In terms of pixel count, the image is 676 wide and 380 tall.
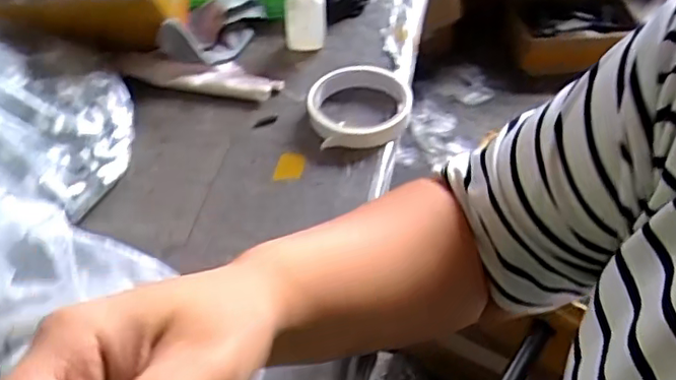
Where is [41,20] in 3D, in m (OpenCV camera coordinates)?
(-0.246, -0.140, 0.513)

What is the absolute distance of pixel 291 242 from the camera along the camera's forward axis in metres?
0.296

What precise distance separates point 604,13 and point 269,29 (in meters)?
1.233

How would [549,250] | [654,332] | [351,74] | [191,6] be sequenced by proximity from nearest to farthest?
1. [654,332]
2. [549,250]
3. [351,74]
4. [191,6]

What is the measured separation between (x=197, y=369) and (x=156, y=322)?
0.021m

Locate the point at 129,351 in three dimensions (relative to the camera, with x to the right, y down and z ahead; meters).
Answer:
(-0.064, 0.049, 0.191)

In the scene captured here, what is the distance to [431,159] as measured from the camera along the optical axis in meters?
1.420

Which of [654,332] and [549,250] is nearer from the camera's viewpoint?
[654,332]

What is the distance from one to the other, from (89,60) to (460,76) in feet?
3.794

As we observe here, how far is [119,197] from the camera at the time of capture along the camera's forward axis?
47.5 centimetres

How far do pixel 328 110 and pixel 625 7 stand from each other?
1317 mm

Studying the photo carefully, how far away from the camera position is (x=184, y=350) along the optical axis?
192mm

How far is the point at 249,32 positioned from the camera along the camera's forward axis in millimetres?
598

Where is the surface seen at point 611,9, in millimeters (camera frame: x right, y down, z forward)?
(686, -452, 1556)

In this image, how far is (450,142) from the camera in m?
1.461

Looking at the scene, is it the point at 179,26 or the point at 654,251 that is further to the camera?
the point at 179,26

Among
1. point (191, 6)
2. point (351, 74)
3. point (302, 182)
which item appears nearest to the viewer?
point (302, 182)

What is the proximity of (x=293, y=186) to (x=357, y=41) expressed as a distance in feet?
0.590

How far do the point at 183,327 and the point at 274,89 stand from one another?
1.233ft

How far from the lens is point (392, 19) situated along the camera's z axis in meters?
0.610

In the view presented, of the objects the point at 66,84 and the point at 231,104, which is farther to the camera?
the point at 231,104

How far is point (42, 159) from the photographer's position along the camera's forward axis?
449 millimetres

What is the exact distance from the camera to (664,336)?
0.238m
